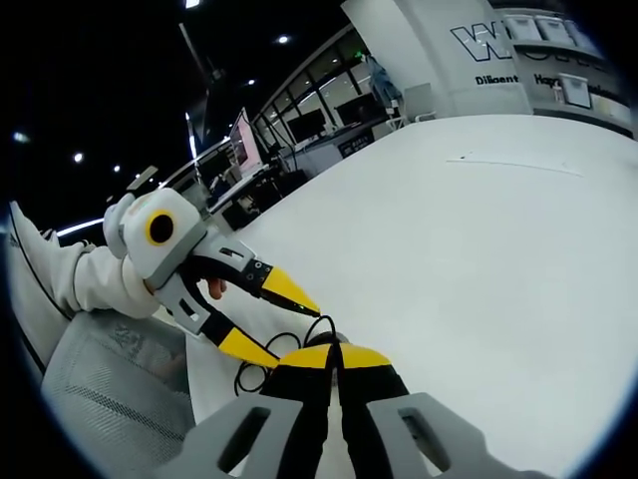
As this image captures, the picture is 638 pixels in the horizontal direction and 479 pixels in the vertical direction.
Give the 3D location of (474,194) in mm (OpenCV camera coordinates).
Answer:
(198, -70, 231)

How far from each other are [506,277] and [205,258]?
255mm

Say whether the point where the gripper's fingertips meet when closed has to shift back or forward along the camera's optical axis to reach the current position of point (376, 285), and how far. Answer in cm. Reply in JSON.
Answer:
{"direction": "forward", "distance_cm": 7.1}

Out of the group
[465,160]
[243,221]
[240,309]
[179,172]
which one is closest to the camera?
[240,309]

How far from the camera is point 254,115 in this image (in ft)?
13.179

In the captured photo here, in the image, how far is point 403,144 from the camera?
0.590 meters

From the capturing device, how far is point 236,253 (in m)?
0.168

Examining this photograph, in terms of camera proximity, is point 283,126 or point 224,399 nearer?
point 224,399

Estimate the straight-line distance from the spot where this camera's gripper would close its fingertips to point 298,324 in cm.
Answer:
8.6

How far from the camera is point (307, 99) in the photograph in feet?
11.942

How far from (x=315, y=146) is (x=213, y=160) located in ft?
7.149

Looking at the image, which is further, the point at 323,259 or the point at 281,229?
the point at 281,229

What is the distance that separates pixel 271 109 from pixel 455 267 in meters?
5.317

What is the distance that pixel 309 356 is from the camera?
3.38 inches

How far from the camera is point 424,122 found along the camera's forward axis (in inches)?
31.81

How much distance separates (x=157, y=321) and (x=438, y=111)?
244.7 cm

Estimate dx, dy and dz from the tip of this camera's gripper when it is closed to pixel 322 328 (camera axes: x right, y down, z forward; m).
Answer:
(-0.009, 0.015, 0.058)

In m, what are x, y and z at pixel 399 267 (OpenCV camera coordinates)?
(0.071, 0.022, 0.202)

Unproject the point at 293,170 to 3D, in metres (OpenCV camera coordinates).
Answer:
(-0.468, -1.027, 2.728)

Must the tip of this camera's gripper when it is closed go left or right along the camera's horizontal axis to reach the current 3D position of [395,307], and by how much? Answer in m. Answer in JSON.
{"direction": "right", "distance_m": 0.053}

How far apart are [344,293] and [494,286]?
0.143 meters

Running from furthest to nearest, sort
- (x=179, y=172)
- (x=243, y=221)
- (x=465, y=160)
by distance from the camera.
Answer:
(x=179, y=172) → (x=243, y=221) → (x=465, y=160)

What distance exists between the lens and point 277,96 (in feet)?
12.595

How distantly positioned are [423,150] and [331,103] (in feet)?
12.728

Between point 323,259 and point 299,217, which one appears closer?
point 323,259

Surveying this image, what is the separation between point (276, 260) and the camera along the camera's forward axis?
336 millimetres

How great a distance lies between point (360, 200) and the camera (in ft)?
1.235
